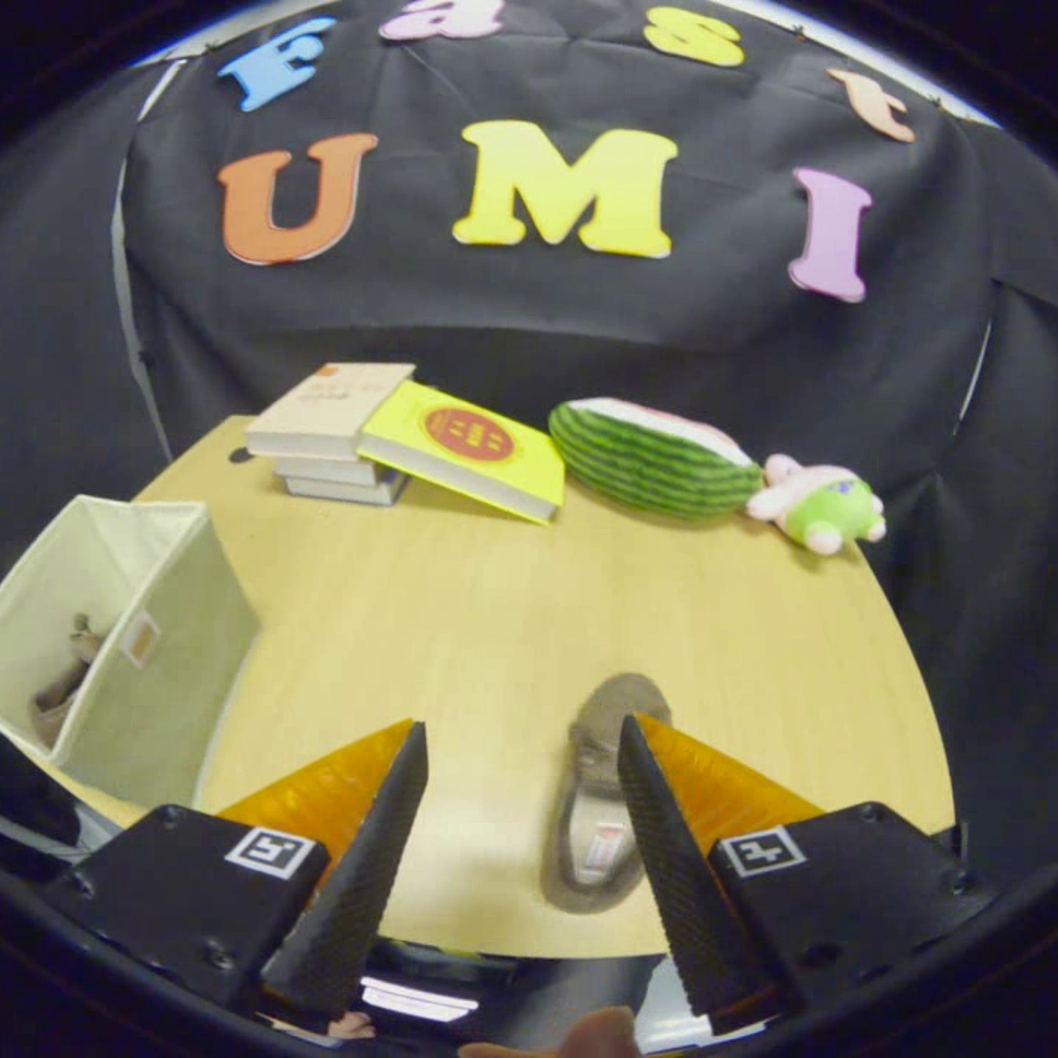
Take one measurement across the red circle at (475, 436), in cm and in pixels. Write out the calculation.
Real span ≈ 12.7 cm
Endpoints: (425, 419), (513, 449)
Span in pixels = √((513 − 425)² + (449 − 419)²) = 93 px
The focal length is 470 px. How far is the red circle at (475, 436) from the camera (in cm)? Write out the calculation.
Depth = focal length × real span / span in pixels = 470 × 12.7 / 93 = 64.2 cm
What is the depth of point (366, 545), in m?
0.57
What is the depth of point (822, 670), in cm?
41.1
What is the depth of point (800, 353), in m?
0.68
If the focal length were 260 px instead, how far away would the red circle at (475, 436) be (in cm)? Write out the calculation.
Depth = focal length × real span / span in pixels = 260 × 12.7 / 93 = 35.5 cm
